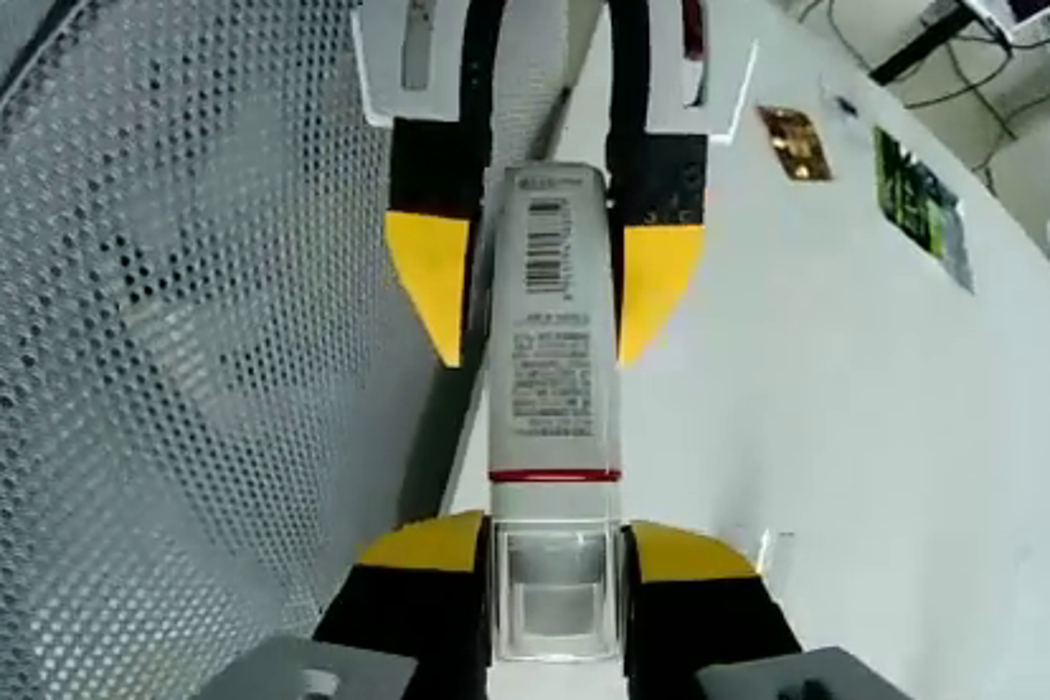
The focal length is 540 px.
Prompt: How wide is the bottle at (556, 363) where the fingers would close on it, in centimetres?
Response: 2.7

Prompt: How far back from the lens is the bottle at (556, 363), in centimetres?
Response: 11.4

